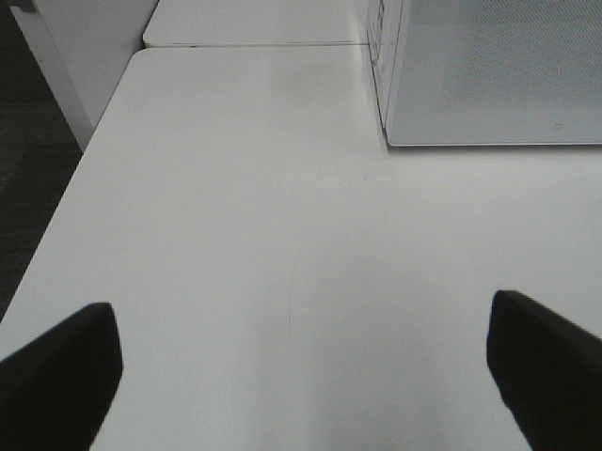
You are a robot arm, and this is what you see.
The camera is 35 cm above the tabletop.
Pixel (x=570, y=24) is 15 cm above the tabletop.
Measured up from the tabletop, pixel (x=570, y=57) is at 12 cm.
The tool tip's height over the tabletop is 24 cm.
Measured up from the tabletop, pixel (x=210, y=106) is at 0 cm.
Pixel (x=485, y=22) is 16 cm above the tabletop.
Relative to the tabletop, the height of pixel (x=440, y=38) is 15 cm.
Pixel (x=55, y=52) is 10 cm above the tabletop.
